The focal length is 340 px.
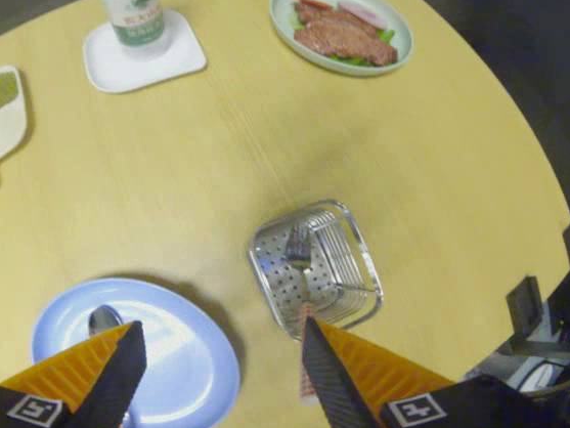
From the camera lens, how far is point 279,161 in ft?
1.135

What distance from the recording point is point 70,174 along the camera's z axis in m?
0.297

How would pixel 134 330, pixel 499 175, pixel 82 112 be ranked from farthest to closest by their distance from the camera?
pixel 499 175 > pixel 82 112 > pixel 134 330

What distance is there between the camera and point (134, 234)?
30.2 centimetres

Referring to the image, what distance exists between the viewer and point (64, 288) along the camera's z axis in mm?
276

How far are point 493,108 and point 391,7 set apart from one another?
0.234 m

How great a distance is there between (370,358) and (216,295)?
219mm

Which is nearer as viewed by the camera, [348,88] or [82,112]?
[82,112]

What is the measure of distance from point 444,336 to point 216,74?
1.446 feet

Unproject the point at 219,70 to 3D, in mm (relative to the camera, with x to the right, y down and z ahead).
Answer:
(-72, -193, 354)

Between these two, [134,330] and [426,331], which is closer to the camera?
[134,330]

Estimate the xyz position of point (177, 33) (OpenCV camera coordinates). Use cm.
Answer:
(-12.6, -26.0, 34.6)

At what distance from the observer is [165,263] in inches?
11.92

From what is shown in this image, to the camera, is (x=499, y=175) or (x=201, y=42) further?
(x=499, y=175)

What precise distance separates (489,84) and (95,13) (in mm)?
621

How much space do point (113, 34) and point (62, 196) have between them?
0.247m

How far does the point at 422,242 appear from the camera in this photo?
0.356 metres

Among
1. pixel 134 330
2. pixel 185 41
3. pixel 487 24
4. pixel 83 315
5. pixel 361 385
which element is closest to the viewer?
pixel 361 385

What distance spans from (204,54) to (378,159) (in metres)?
0.249

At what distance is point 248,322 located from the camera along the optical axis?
0.307 meters

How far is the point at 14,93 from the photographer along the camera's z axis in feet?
0.906

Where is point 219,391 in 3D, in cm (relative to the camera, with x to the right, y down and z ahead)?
(-5.5, 19.6, 27.6)

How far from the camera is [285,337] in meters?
0.312
